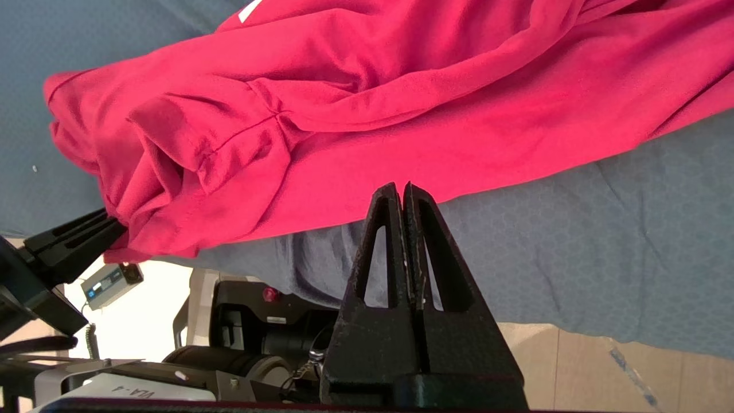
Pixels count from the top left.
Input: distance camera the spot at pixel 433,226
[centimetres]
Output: 10.6cm
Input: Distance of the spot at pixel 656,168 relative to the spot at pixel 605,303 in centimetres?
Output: 9.0cm
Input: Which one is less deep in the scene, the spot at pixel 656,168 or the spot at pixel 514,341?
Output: The spot at pixel 656,168
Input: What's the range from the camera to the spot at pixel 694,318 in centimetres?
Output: 21.6cm
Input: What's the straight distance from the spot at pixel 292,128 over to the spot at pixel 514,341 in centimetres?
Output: 78.0cm
